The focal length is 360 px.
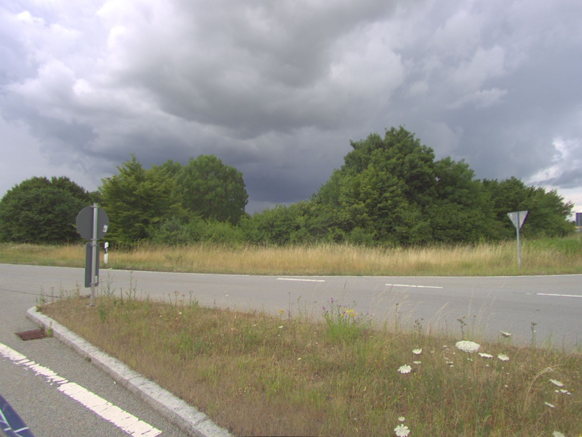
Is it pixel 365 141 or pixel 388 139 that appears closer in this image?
pixel 388 139

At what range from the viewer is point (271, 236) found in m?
25.4

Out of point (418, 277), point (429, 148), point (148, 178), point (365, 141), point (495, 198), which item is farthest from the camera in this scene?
point (495, 198)

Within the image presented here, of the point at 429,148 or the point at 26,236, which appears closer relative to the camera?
the point at 429,148

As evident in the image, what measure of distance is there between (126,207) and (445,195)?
949 inches

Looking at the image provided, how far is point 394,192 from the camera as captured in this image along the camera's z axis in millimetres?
27209

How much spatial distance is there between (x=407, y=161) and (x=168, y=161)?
2345 cm

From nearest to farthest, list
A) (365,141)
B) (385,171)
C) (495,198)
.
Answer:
1. (385,171)
2. (365,141)
3. (495,198)

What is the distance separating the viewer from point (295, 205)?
31.0 meters

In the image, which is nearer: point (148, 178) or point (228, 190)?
point (148, 178)

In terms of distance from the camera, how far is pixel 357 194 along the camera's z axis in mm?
27660

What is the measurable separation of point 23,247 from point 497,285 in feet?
114

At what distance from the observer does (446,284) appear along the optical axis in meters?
10.1

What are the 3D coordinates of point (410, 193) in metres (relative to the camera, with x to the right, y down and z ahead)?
(9.26, -1.90, 28.46)

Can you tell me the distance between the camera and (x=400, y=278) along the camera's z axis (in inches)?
453

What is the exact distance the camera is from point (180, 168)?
37742mm

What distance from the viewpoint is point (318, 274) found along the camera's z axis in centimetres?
1285

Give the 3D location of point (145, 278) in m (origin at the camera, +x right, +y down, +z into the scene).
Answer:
(-4.69, 1.86, 11.58)

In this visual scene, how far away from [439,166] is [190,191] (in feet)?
66.8

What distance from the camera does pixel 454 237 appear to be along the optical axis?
26288 mm

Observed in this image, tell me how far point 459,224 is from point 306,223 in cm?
1107

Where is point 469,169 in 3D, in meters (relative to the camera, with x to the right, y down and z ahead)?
(14.08, -3.72, 29.07)

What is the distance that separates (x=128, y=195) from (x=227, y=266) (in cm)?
1208
